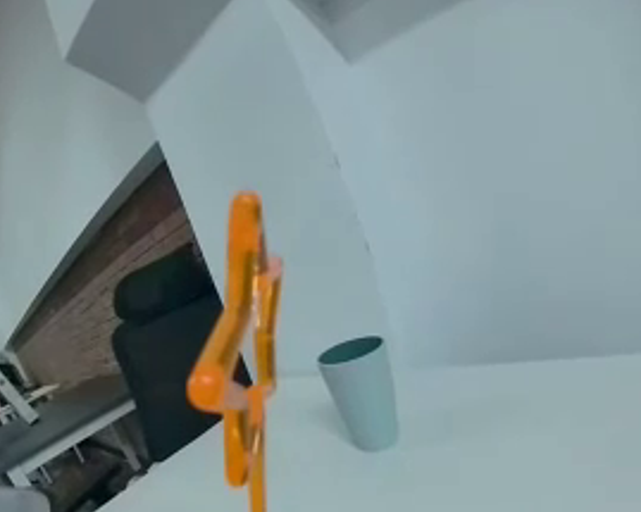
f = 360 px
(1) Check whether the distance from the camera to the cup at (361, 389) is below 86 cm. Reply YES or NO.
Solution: YES.
